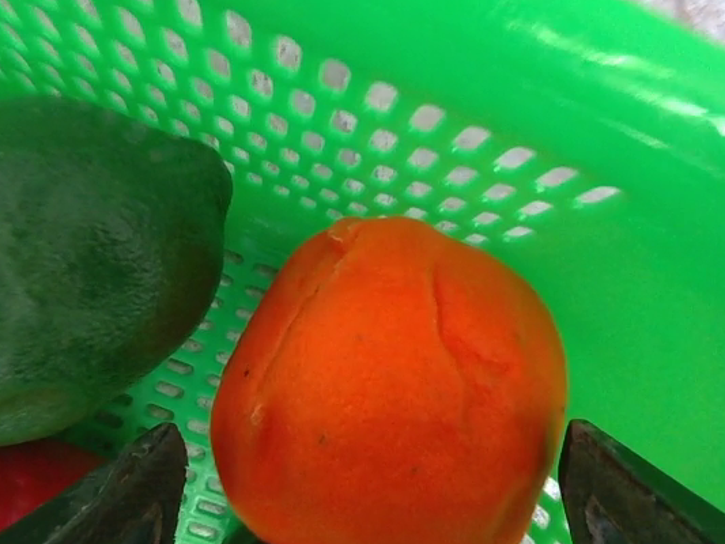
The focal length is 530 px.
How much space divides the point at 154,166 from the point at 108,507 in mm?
59

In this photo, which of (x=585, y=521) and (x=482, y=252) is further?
(x=482, y=252)

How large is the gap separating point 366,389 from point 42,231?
5.8 cm

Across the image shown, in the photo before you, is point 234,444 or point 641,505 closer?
point 641,505

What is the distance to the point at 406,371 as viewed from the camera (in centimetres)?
9.1

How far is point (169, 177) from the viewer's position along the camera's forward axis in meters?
0.100

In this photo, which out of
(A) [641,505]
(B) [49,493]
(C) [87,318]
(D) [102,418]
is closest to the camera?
(A) [641,505]

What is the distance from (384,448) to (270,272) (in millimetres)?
77

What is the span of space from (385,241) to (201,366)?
75 millimetres

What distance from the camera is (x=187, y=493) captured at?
0.152m

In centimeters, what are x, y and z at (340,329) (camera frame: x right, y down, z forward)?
(-0.4, 1.0, 9.3)

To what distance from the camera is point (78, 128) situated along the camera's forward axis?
0.312 feet

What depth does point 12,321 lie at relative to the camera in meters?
0.084

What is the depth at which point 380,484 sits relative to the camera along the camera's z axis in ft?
0.288

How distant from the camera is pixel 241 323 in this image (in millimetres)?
151

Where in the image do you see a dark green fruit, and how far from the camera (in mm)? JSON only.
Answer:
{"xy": [59, 271], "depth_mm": 85}

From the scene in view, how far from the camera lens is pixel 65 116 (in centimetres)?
9.6

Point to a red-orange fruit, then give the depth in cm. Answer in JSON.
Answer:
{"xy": [392, 393], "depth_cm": 9.0}

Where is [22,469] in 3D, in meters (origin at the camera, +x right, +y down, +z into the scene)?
(-0.070, 0.041, 0.110)
